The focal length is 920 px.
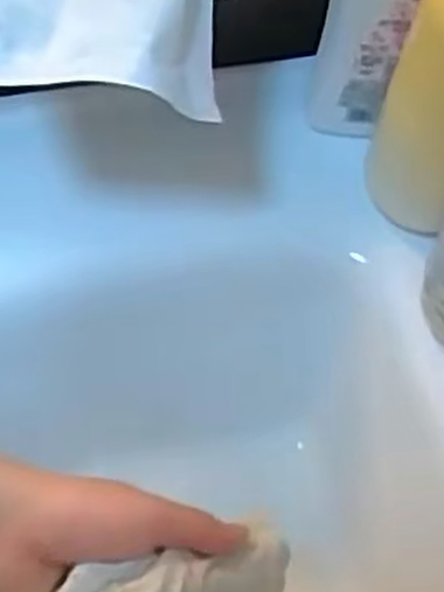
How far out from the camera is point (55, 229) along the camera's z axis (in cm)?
55.4

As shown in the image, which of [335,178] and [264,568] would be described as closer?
[264,568]

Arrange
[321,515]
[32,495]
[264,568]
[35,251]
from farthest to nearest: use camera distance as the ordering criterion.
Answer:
[321,515] > [35,251] > [264,568] > [32,495]

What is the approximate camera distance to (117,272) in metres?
0.554

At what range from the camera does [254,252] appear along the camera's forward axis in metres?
0.559

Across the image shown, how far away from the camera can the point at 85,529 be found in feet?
1.341

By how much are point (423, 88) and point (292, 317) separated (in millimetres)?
168

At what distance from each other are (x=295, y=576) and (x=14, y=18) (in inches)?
15.08

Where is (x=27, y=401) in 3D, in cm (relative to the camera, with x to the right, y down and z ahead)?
(-12.1, 6.5, 57.6)

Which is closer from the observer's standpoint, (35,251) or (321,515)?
(35,251)

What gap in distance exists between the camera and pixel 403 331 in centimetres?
56.6

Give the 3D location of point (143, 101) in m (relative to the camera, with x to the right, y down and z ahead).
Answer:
(-0.051, -0.127, 0.593)

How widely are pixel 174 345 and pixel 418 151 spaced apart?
0.630ft

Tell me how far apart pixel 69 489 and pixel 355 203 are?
0.847 feet

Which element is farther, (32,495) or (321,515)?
(321,515)

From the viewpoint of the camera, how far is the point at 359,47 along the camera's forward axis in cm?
51.5

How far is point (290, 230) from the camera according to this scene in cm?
56.2

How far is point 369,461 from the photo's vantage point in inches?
23.35

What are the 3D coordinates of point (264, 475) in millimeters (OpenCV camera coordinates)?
(28, 117, 608)

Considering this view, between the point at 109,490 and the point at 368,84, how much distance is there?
280mm

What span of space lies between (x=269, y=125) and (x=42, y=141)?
0.146m

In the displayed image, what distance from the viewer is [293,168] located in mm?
582

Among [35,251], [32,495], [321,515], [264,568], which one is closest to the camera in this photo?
[32,495]
